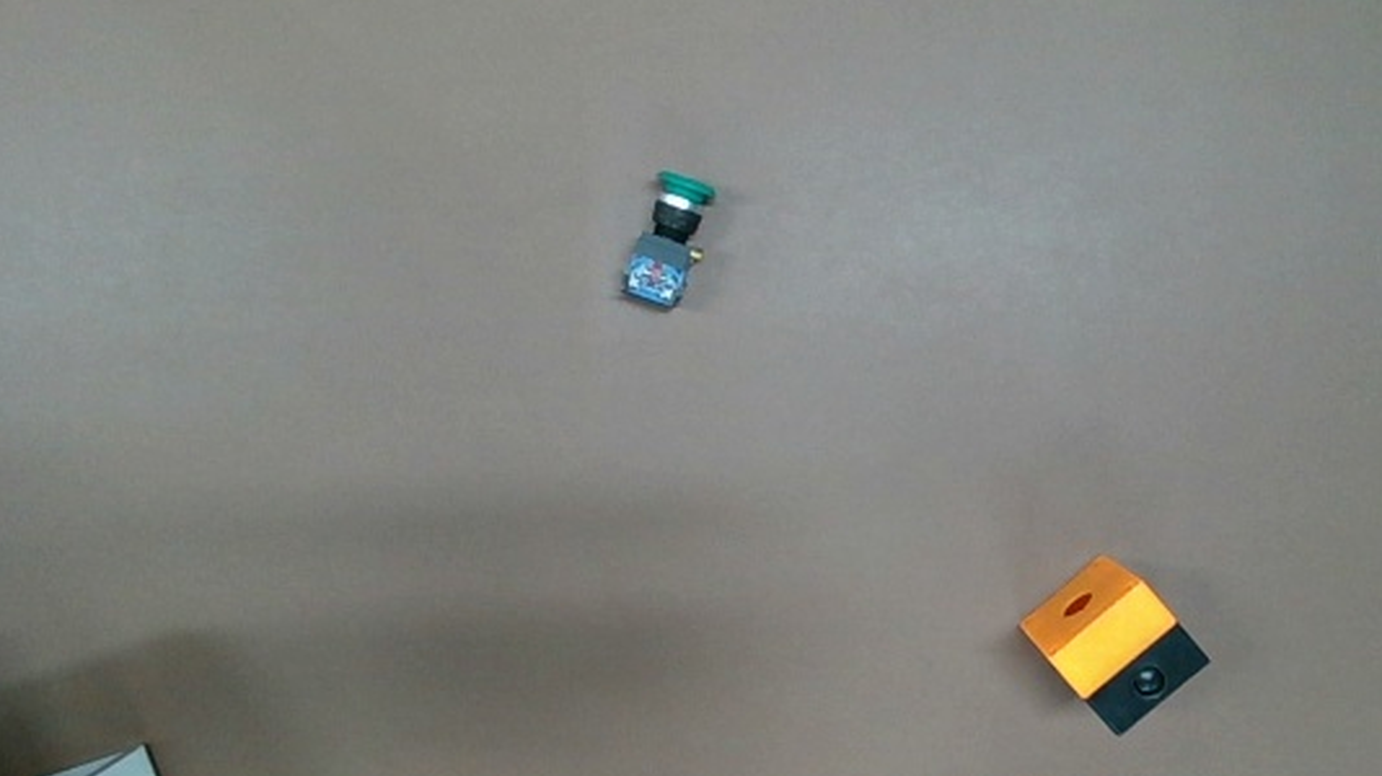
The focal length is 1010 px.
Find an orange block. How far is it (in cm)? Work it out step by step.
Location: (1108, 616)
Edge pixels: (1052, 662), (1145, 584)
Size in pixels = sqrt((1145 - 1052)^2 + (662 - 584)^2) = 121 px
Actual size ≈ 7.1 cm
Depth = focal length * actual size / size in pixels = 1010 * 7.1 / 121 = 59.3 cm
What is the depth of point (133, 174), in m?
0.63
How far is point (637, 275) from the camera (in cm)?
61.1
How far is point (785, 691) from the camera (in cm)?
66.7
